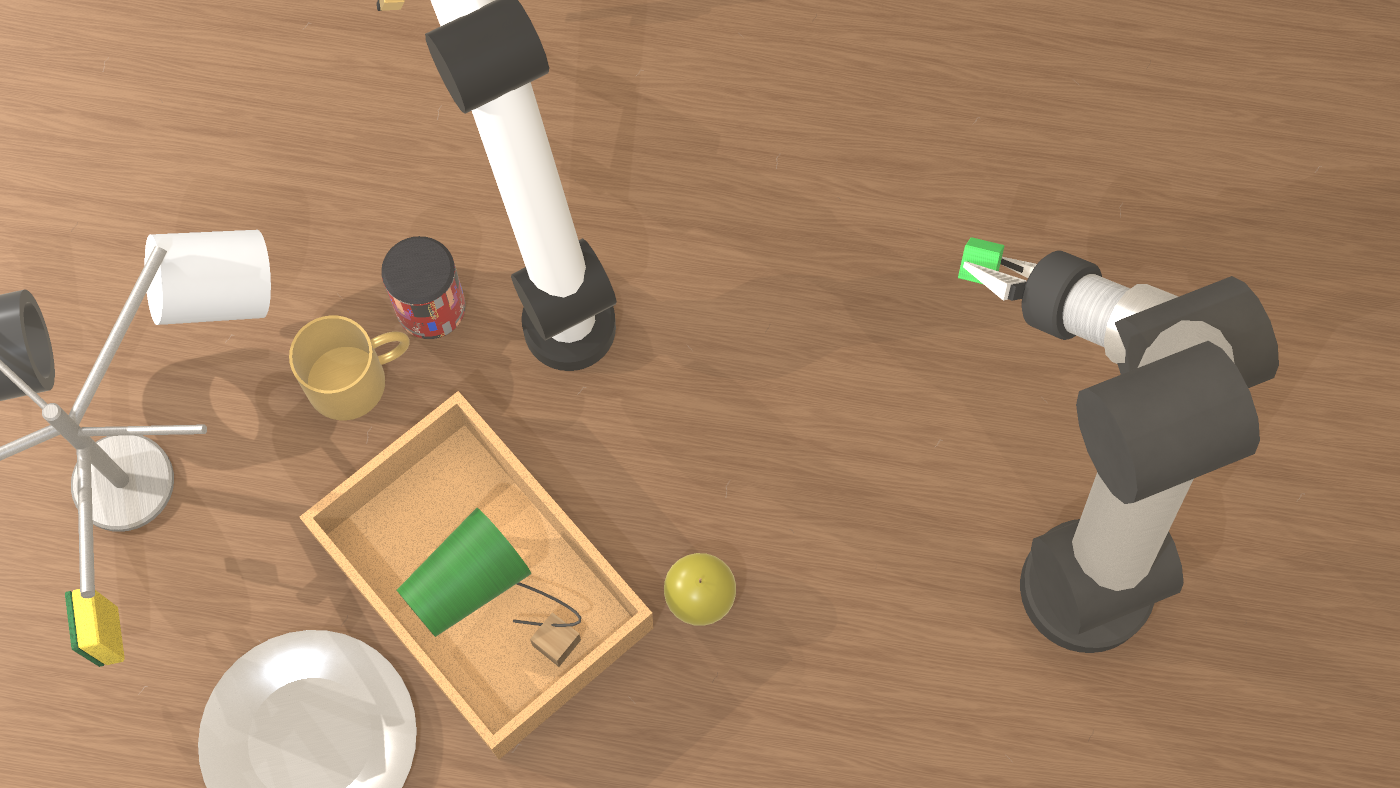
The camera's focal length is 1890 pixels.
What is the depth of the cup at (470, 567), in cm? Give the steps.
Real size ≈ 11.1 cm
Opposite edges: (415, 613), (505, 539)
Size in pixels = sqrt((505 - 415)^2 + (613 - 539)^2) = 117 px
Depth = focal length * real size / size in pixels = 1890 * 11.1 / 117 = 179.3 cm
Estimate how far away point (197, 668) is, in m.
1.89
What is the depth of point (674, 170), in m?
2.07
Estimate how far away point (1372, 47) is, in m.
2.12
